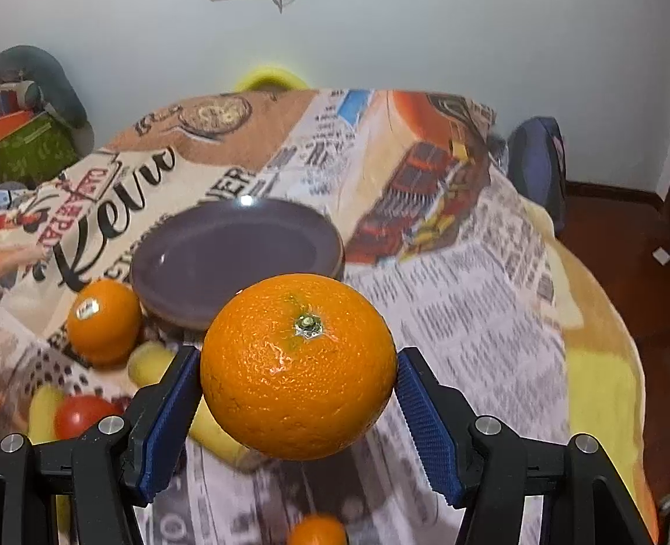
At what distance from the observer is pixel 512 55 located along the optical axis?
110.1 cm

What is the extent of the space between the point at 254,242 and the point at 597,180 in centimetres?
184.8

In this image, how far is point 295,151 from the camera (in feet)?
1.623

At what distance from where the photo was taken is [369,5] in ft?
3.371

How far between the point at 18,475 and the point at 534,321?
319 mm

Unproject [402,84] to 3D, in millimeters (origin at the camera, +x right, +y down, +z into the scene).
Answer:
(275, -710, 1235)

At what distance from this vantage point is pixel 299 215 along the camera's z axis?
14.39 inches

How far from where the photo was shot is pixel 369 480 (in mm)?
184

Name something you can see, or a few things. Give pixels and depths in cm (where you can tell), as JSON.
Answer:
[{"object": "yellow fruit", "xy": [150, 362], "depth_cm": 20.8}, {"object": "grey plate", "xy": [237, 253], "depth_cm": 33.5}, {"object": "printed newspaper-pattern cloth", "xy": [453, 299], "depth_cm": 28.5}, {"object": "green bag", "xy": [16, 153], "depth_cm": 96.7}, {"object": "small orange", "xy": [317, 543], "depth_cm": 13.2}, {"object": "red fruit", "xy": [86, 416]}]

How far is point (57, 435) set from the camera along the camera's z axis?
0.518 feet

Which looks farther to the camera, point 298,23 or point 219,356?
point 298,23

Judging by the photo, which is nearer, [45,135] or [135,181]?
[135,181]

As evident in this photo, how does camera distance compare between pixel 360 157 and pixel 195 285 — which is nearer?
pixel 195 285

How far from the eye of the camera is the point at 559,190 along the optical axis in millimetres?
1183

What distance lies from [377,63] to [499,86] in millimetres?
503

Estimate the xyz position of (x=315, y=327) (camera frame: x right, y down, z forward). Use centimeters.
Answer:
(-0.5, 1.5, 10.0)

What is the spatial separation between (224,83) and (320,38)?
0.416 m

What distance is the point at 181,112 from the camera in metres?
0.552
